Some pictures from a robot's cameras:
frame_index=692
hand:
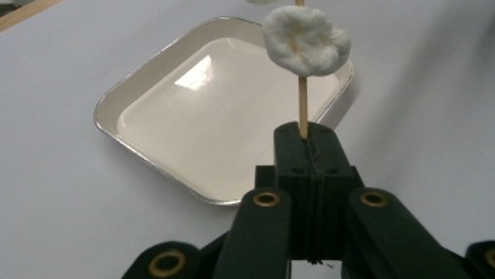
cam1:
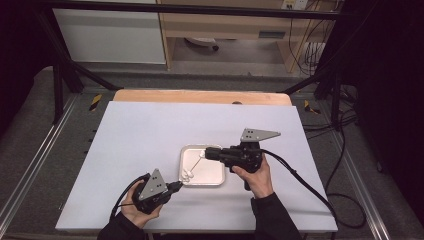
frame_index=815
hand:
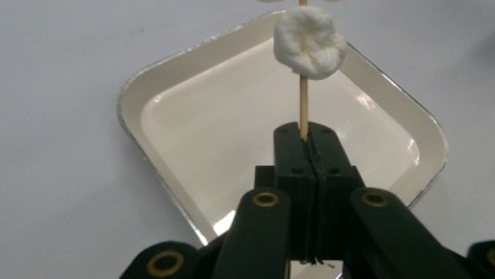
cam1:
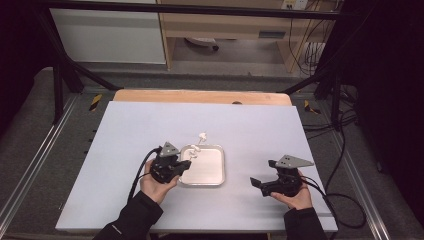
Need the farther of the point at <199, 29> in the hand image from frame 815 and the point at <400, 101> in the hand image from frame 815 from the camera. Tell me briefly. The point at <199, 29> in the hand image from frame 815 is the farther one.
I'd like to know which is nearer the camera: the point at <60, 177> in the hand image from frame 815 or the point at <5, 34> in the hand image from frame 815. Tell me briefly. Looks like the point at <60, 177> in the hand image from frame 815.
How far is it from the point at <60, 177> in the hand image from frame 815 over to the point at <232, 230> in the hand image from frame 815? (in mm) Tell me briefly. Estimated: 140 mm.
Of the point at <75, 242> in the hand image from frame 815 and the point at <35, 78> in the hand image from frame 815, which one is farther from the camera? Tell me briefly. Probably the point at <35, 78> in the hand image from frame 815.
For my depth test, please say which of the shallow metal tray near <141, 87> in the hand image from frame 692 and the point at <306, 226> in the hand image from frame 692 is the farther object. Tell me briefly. It would be the shallow metal tray near <141, 87> in the hand image from frame 692.
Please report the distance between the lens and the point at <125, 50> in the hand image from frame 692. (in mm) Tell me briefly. Looks like 311 mm.
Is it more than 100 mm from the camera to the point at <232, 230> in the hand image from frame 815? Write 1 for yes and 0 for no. 0
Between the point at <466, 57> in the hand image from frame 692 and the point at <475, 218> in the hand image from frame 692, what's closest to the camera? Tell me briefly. It's the point at <475, 218> in the hand image from frame 692.
